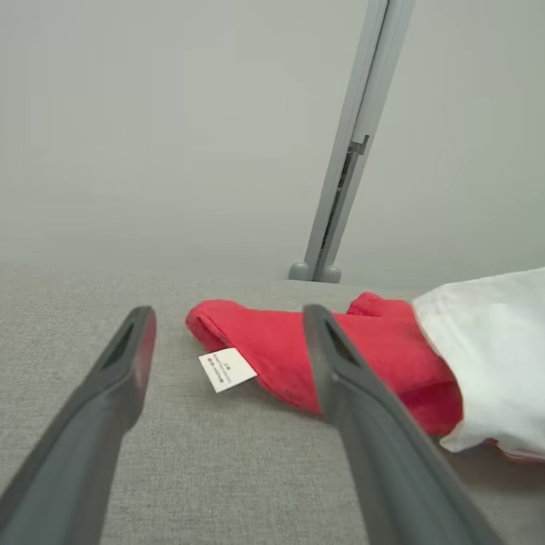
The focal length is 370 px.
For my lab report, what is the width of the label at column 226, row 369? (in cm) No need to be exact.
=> Roughly 3 cm
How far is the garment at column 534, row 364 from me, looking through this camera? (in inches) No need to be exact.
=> Roughly 8 in
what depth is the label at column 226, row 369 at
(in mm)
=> Roughly 242 mm
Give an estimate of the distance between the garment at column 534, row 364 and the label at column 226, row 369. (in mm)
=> Roughly 172 mm
